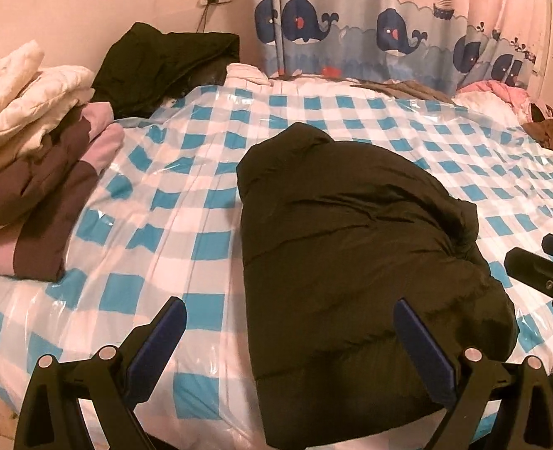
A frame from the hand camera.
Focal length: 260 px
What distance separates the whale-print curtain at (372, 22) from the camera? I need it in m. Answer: About 0.786 m.
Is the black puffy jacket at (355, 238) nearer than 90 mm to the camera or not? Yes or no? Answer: No.
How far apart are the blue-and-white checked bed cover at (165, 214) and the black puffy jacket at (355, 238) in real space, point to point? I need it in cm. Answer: About 33.2 cm.
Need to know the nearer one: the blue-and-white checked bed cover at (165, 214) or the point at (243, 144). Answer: The blue-and-white checked bed cover at (165, 214).
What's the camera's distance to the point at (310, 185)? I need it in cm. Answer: About 26.6 cm.
